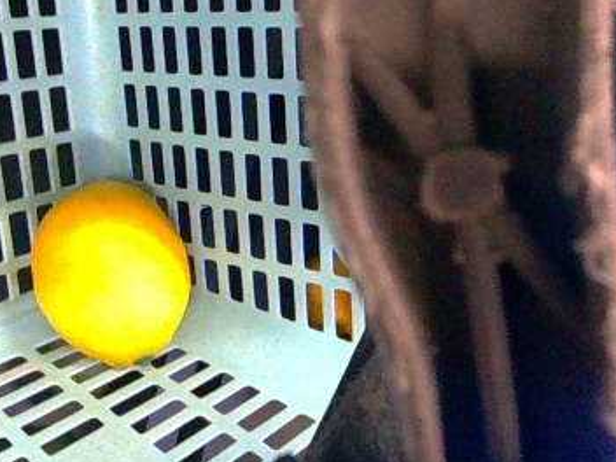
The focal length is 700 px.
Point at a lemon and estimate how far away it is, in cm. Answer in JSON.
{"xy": [109, 272], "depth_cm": 29.1}
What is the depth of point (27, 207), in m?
0.310
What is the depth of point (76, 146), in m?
0.323
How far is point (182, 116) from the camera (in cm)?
30.4
